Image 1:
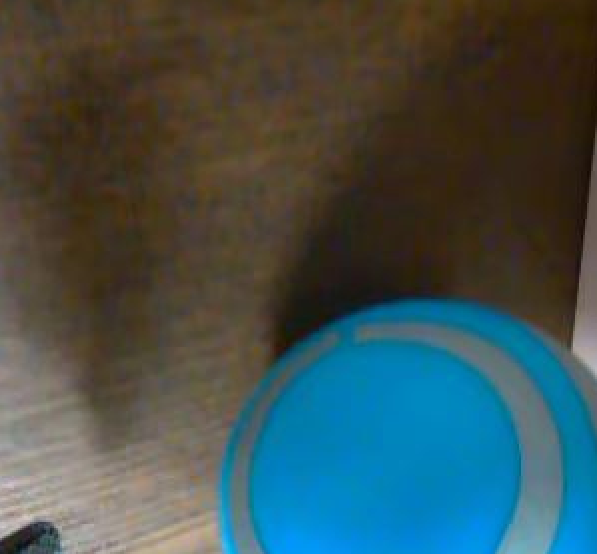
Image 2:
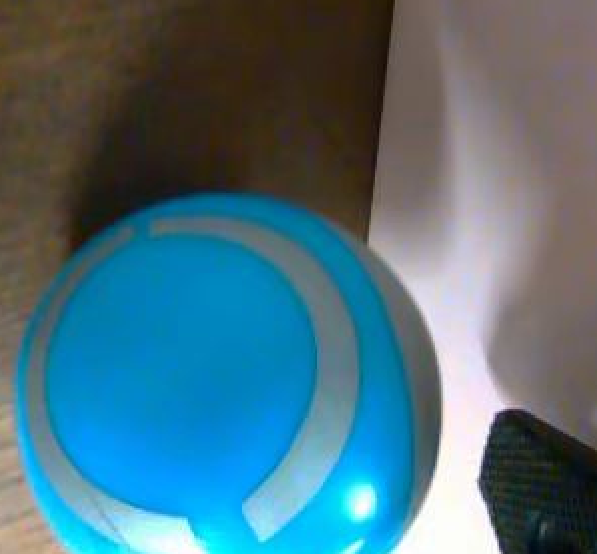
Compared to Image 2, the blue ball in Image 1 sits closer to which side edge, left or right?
right
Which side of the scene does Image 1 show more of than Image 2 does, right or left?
left
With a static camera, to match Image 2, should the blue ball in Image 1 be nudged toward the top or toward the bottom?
toward the top
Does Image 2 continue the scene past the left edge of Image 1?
no
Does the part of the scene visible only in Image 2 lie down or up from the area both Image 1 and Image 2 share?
down
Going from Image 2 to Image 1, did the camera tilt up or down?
up
